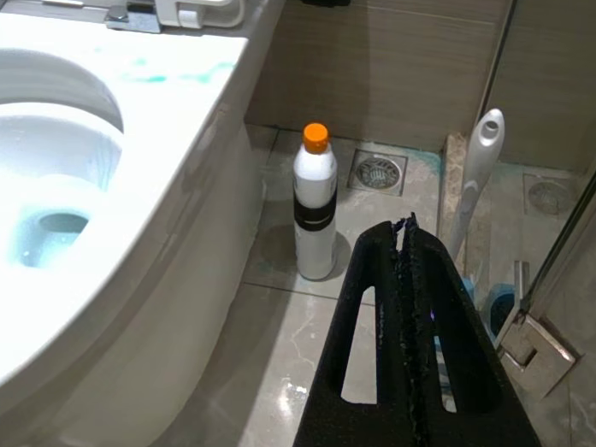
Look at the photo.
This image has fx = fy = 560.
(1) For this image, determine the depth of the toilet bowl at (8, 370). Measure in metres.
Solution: 0.364 m
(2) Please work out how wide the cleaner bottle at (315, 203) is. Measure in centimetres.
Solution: 5.8 cm
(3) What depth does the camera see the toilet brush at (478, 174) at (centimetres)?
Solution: 49.3 cm
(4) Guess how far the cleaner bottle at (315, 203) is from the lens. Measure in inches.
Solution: 29.3 in
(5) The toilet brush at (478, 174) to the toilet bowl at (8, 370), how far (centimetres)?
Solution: 39.5 cm
